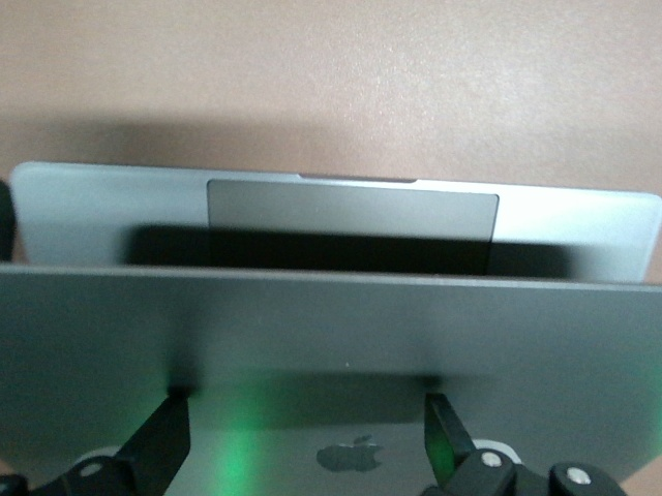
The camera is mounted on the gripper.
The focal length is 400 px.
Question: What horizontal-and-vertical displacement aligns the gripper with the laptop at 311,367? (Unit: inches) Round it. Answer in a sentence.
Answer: Relative to where the gripper currently aims, the laptop at 311,367 lies 0 in to the right and 1 in up.

